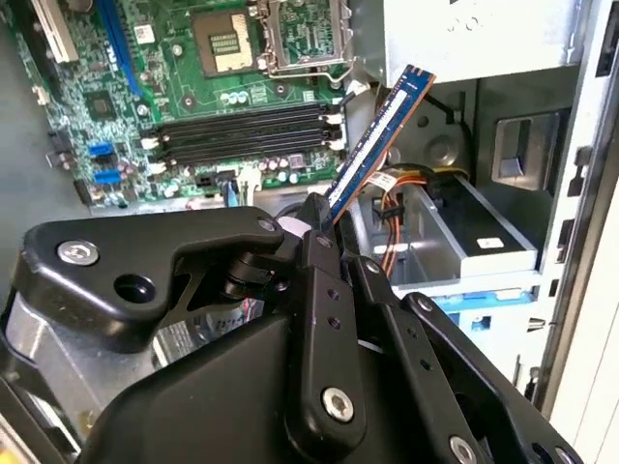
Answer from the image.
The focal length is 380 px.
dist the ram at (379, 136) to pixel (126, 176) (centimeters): 27.3
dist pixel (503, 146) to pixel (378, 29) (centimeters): 8.1
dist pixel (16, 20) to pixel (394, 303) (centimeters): 34.1
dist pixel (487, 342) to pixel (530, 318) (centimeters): 2.8
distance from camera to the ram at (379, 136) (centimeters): 13.8
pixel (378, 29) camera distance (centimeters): 17.0
